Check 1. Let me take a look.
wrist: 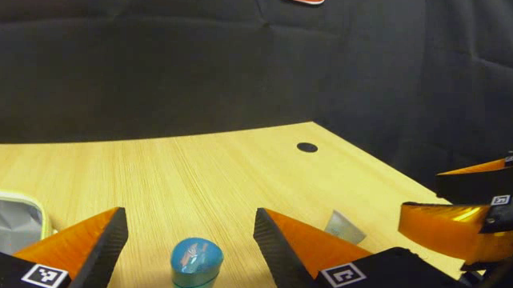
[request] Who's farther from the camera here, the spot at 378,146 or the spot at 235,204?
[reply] the spot at 378,146
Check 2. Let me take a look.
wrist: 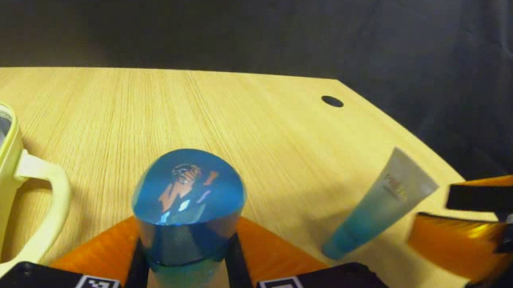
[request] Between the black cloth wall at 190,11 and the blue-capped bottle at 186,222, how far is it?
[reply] ~470 mm
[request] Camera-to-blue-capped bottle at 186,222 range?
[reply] ~84 mm
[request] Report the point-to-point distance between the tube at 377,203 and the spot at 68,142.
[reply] ~355 mm
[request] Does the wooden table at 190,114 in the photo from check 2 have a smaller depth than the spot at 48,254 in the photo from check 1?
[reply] no
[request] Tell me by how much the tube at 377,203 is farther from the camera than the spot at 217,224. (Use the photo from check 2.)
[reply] ~104 mm
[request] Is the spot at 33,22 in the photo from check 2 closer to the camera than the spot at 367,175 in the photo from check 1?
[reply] yes
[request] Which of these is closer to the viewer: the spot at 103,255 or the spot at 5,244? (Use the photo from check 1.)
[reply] the spot at 103,255
